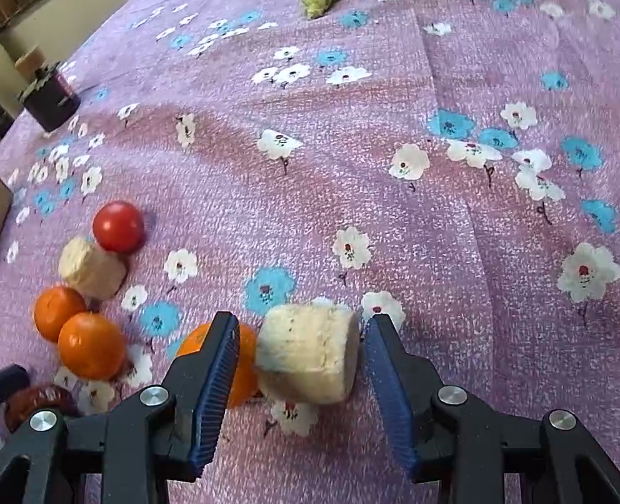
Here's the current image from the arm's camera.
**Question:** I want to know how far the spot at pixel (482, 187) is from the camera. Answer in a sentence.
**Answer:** Relative to the camera, the spot at pixel (482, 187) sits at a depth of 15.5cm.

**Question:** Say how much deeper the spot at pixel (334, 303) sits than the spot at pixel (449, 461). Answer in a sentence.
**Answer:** From the viewpoint, the spot at pixel (334, 303) is farther than the spot at pixel (449, 461) by approximately 8.8cm.

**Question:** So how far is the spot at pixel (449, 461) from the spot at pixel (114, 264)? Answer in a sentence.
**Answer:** The spot at pixel (114, 264) lies at a distance from the spot at pixel (449, 461) of about 18.6cm.

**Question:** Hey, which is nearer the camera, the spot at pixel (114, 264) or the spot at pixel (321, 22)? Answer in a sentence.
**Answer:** Between the spot at pixel (114, 264) and the spot at pixel (321, 22), the lens is nearest to the spot at pixel (114, 264).

